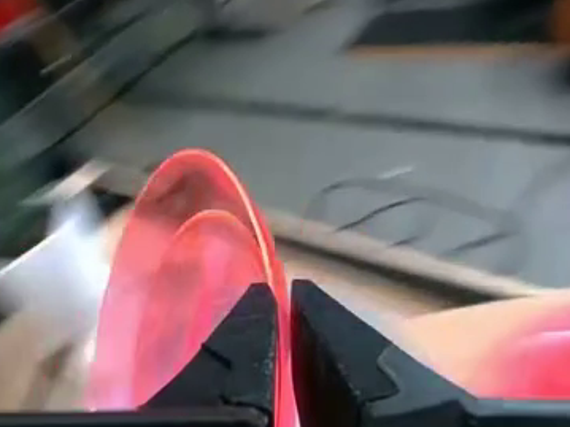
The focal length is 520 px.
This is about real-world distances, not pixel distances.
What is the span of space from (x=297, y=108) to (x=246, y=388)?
8.653 ft

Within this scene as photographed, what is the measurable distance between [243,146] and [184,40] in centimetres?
151.6

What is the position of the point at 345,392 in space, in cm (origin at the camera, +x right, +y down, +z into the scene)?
(0.7, 2.3, 6.6)

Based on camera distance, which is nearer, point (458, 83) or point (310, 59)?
point (458, 83)

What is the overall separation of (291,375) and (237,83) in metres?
3.08

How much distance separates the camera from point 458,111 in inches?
87.49

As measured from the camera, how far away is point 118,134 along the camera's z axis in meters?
3.04

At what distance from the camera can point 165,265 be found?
0.17 m

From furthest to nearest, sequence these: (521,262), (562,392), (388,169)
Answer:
(388,169) → (521,262) → (562,392)

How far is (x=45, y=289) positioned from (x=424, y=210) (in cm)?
153.7

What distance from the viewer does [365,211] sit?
1955 millimetres

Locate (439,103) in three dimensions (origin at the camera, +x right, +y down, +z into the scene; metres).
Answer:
(0.660, -0.475, 2.315)

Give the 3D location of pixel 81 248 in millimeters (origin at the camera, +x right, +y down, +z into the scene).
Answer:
(-230, 39, 565)

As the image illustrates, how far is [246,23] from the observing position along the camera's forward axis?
12.094ft

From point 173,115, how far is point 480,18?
1710 mm

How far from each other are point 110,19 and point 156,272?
11.283ft

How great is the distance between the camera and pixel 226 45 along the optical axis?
349.4 cm

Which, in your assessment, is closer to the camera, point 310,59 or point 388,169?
point 388,169

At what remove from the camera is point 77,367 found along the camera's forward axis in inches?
22.18

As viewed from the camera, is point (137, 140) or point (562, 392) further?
point (137, 140)

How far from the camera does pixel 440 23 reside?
2821mm

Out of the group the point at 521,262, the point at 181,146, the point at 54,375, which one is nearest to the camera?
the point at 54,375

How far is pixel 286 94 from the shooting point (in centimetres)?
278.4
